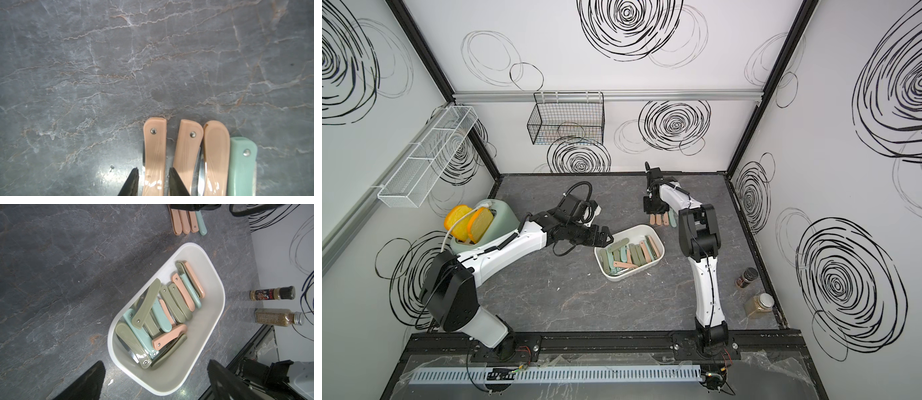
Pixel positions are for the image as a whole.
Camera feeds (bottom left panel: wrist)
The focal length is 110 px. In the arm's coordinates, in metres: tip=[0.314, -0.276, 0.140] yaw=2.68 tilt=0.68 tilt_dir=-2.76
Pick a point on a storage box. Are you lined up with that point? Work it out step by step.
Storage box: at (212, 309)
Spot straight below the gripper: (125, 335)
Error right in the picture ≈ 0.204 m
Error up in the picture ≈ 0.040 m
Picture right, in the arm's axes = (cos(yaw), sin(yaw)) = (cos(2.68), sin(2.68)) = (-0.895, 0.445)
Picture up, in the arm's axes = (-sin(yaw), cos(yaw)) = (-0.445, -0.895)
Move = error right × picture right + error up × picture up = 0.204 × (-0.895, 0.445) + 0.040 × (-0.445, -0.895) = (-0.200, 0.055) m
New position = tip + move = (0.314, -0.276) + (-0.200, 0.055) = (0.114, -0.221) m
Length of the move = √((-0.200)² + 0.055²) = 0.207 m
Lined up (within 0.02 m)? 0.207 ≥ 0.02, so no
